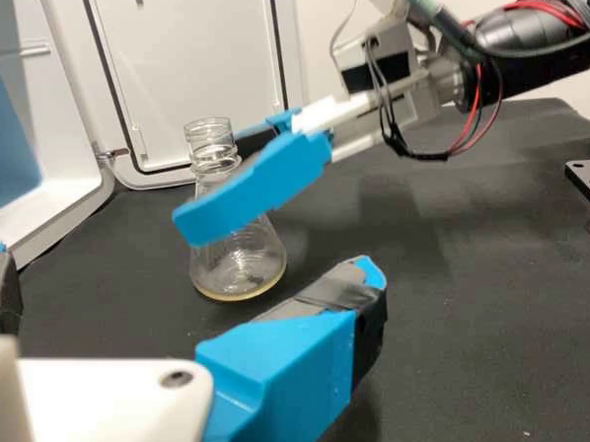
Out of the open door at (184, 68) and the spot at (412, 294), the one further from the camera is the open door at (184, 68).
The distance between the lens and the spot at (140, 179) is 583 mm.
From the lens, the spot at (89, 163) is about 559 mm away.
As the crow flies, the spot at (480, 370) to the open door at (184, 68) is 470 mm.
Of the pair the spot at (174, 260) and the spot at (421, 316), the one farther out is the spot at (174, 260).
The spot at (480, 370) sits 257 mm from the camera.
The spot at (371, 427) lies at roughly 232 mm from the camera.
